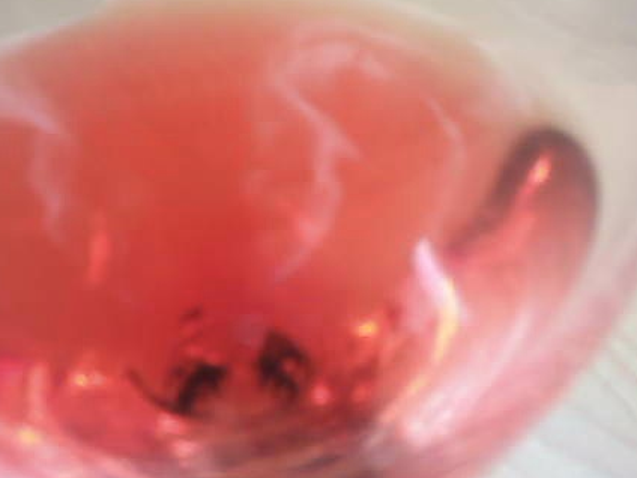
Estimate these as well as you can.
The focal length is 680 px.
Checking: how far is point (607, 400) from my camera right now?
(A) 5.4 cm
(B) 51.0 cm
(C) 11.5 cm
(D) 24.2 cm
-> (D) 24.2 cm
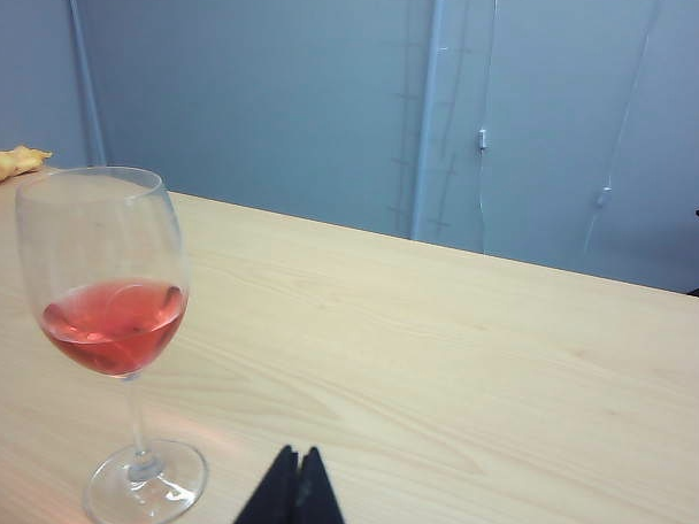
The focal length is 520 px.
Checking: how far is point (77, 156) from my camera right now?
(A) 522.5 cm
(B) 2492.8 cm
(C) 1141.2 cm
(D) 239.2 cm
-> (D) 239.2 cm
